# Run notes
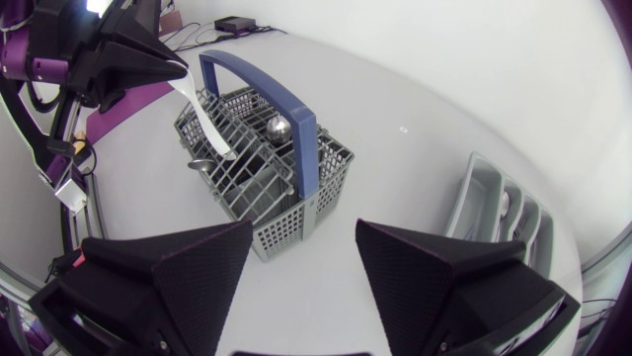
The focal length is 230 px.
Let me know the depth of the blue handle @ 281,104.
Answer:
approx. 16.0 centimetres
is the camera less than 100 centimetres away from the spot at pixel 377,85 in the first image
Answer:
yes
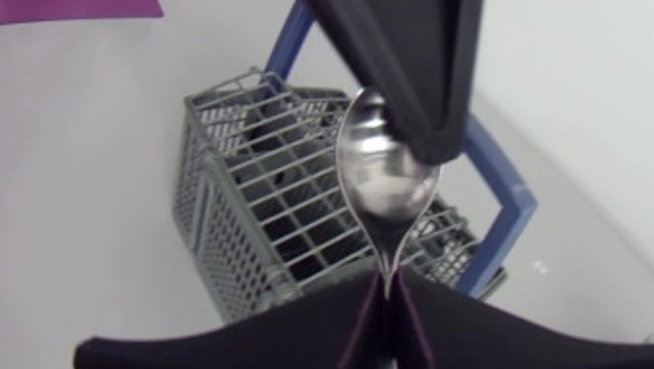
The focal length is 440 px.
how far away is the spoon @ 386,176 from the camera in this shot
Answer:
approx. 10.6 centimetres
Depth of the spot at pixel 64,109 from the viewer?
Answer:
approx. 41.1 centimetres
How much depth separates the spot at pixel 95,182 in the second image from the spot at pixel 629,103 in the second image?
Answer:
approx. 23.0 centimetres
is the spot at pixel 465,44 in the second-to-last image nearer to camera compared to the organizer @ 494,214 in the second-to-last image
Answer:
no
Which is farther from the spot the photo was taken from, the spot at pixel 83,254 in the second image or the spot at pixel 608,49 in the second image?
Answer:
the spot at pixel 608,49 in the second image
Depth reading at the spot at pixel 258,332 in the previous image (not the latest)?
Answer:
approx. 22.1 centimetres
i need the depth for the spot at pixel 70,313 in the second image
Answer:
approx. 27.1 centimetres
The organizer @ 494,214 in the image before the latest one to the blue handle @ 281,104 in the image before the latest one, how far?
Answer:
approx. 38.2 centimetres
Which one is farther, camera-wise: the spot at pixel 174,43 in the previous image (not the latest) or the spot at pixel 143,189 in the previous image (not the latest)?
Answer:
the spot at pixel 174,43 in the previous image (not the latest)
